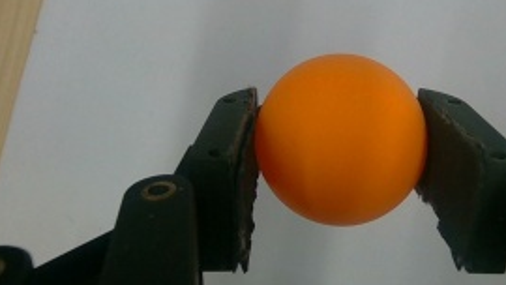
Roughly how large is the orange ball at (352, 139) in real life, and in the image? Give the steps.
Real span ~ 3.6 cm
Edges: (255, 139), (426, 139)
Span in the image = 426 - 255 = 171 px
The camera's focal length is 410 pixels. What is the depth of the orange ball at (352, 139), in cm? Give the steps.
Depth = focal length * real span / span in the image = 410 * 3.6 / 171 = 8.6 cm
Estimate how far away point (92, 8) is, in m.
0.301
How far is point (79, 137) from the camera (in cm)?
28.8
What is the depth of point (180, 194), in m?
0.065
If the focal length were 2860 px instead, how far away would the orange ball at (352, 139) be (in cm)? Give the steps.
Depth = focal length * real span / span in the image = 2860 * 3.6 / 171 = 60.2 cm
